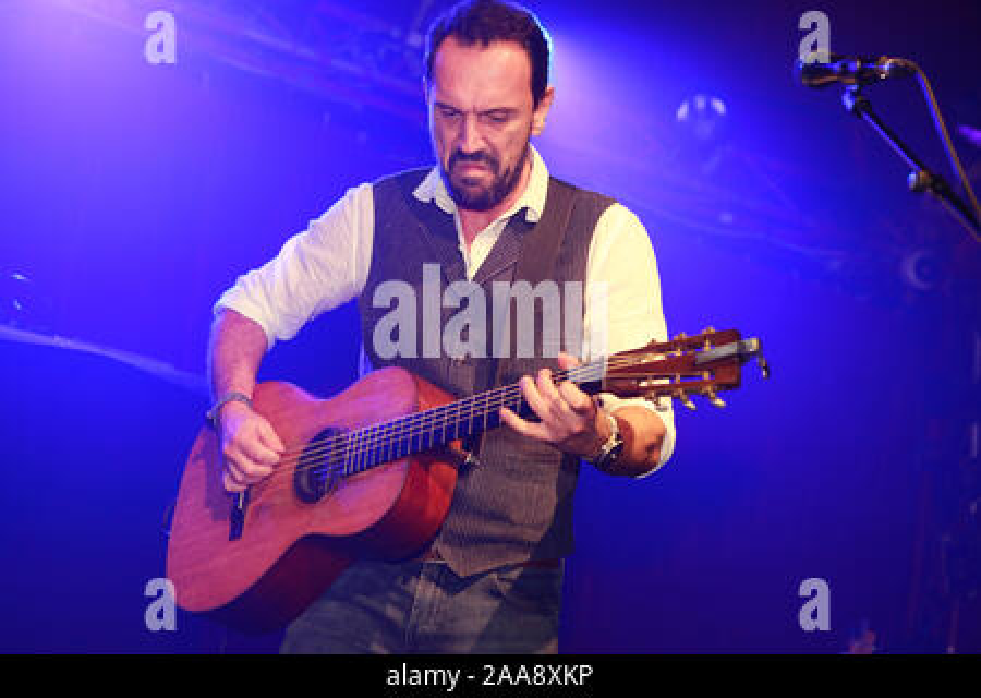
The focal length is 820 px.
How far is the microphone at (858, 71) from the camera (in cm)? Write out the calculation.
Opposite edges: (798, 72), (919, 69)
True span across the view ≈ 35.7 cm
Apparent span = √((919 − 798)² + (72 − 69)²) = 121 px
Depth = focal length × true span ÷ apparent span = 820 × 35.7 ÷ 121 = 241.9 cm
